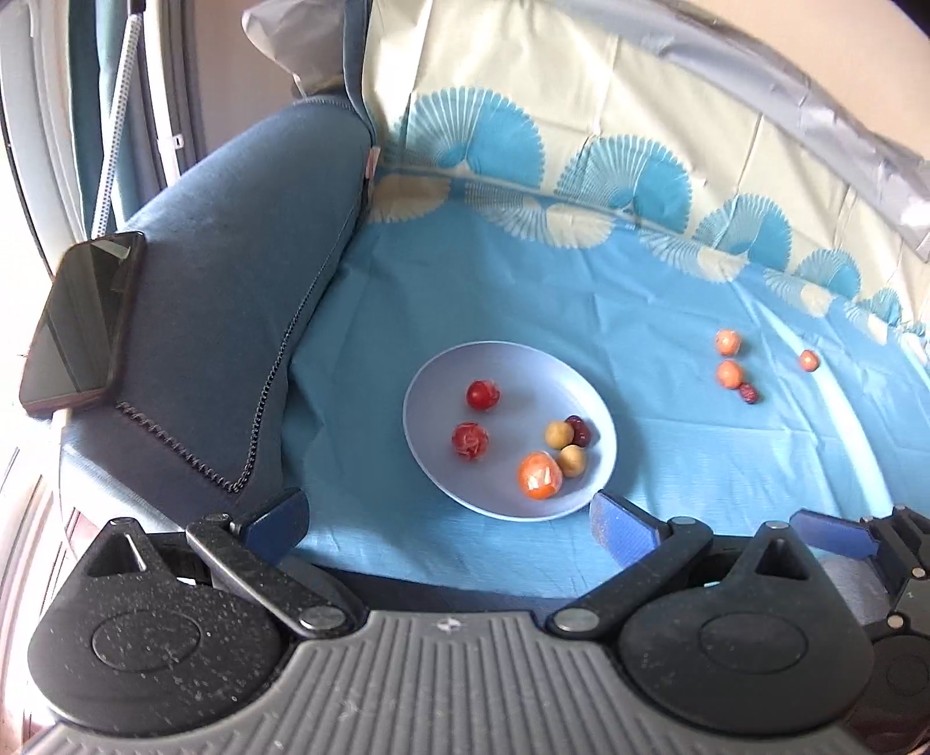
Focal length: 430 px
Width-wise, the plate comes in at 19.3 centimeters.
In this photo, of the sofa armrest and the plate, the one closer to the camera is the sofa armrest.
